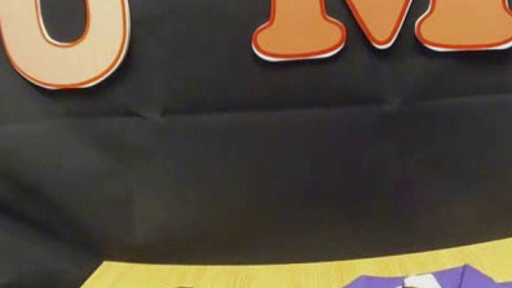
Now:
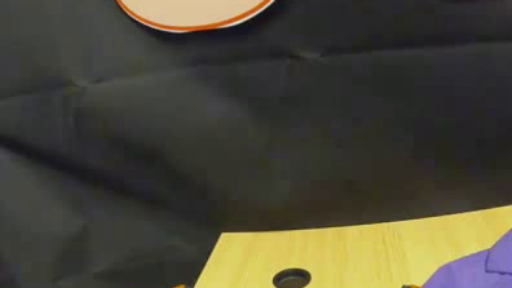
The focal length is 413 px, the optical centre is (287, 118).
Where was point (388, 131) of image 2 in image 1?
[224, 184]
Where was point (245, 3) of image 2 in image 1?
[95, 68]
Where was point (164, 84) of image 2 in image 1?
[40, 131]
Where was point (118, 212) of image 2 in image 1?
[14, 235]
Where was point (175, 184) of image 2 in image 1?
[54, 215]
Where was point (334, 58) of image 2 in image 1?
[168, 118]
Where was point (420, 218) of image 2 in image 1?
[266, 265]
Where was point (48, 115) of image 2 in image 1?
out of view
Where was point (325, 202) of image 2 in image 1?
[178, 242]
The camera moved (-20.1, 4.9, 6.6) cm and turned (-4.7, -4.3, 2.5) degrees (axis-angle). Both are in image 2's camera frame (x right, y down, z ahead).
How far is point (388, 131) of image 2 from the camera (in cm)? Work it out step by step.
Same point in image 1: (224, 184)
Lens distortion: too large to triangulate
Depth ≈ 61.1 cm
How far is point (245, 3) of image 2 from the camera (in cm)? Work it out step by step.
Same point in image 1: (95, 68)
Lens distortion: too large to triangulate
Depth ≈ 53.7 cm
